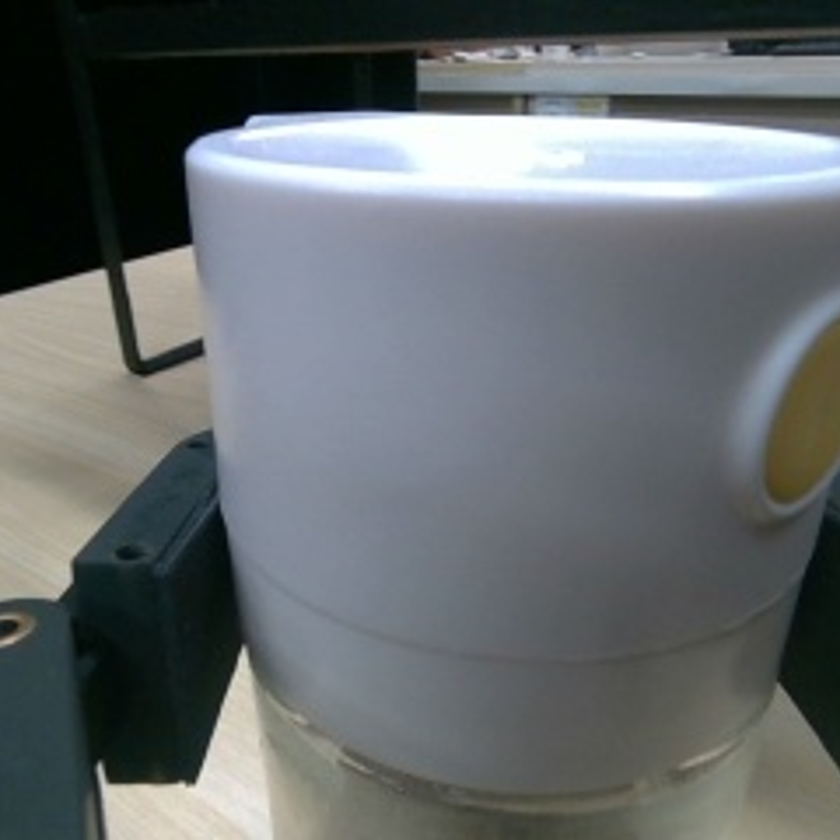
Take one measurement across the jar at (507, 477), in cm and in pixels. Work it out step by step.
Real size ≈ 5.6 cm
Endpoints: (218, 477), (834, 477)
Size in pixels = 834 - 218 = 616 px
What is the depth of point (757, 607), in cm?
6.9
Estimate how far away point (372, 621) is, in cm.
6.5
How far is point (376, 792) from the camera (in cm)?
7.3
